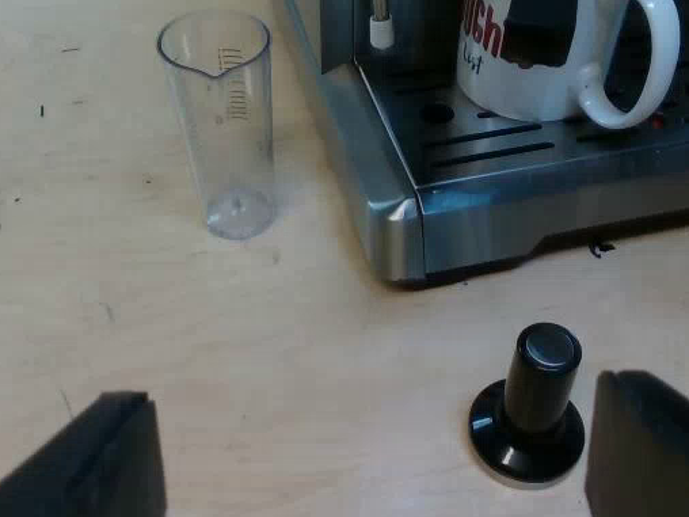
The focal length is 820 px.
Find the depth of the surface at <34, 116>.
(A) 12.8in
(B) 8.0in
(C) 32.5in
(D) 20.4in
D
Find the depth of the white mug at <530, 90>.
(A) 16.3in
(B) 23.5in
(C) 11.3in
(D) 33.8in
A
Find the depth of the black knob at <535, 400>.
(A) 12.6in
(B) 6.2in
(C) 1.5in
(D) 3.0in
A
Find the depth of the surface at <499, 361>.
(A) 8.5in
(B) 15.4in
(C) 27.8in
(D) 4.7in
B
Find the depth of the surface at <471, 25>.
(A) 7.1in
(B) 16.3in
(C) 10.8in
B
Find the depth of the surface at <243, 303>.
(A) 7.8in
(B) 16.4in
B
